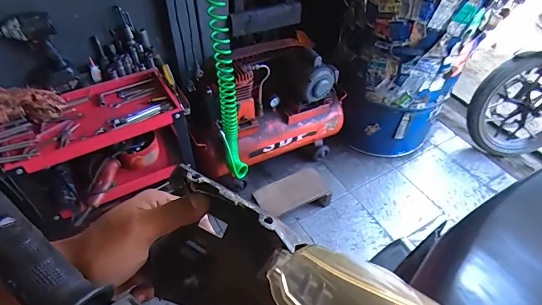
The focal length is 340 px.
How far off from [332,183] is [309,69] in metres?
0.521

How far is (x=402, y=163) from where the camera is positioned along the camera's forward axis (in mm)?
1651

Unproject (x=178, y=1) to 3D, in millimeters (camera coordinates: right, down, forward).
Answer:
(-272, -445, 1005)

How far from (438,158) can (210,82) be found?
116.6cm

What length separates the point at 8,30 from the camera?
942mm

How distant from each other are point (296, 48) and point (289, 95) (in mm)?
187

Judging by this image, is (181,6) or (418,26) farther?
(418,26)

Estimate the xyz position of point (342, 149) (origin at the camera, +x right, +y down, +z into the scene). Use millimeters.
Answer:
(351, -12, 1669)

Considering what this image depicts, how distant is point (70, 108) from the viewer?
1067mm

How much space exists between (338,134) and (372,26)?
0.518 metres

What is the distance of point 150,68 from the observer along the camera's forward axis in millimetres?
1184

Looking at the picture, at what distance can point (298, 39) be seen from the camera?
150.0 cm

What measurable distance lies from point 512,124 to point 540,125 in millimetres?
141

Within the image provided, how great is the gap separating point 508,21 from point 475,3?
1.389 meters

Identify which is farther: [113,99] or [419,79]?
[419,79]

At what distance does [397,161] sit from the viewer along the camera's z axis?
1650 millimetres

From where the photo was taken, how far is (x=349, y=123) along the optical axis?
1.598 m

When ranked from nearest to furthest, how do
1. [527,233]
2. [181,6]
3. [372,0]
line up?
[527,233], [181,6], [372,0]

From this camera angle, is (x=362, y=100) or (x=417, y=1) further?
(x=362, y=100)

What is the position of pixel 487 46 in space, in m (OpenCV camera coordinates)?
(1.481, -0.724, 2.345)

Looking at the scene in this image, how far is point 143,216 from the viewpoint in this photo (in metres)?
0.259

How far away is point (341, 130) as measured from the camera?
1613 mm

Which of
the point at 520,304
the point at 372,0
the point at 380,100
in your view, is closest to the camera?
the point at 520,304
